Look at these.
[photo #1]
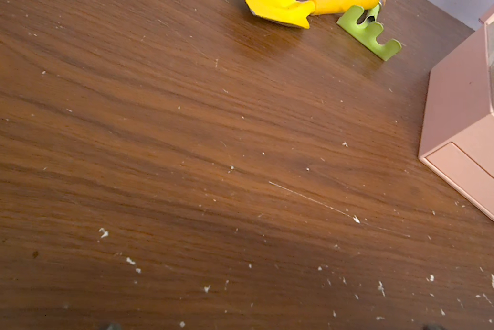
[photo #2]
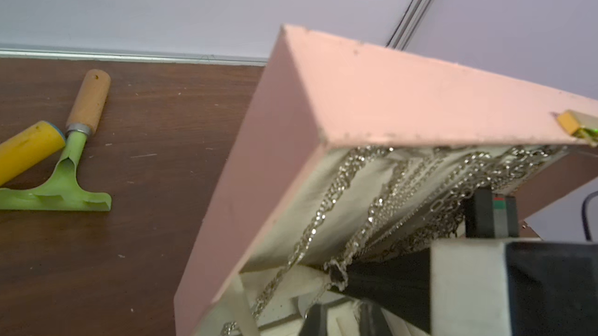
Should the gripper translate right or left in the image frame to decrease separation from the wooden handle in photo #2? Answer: left
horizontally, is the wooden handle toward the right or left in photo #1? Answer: right
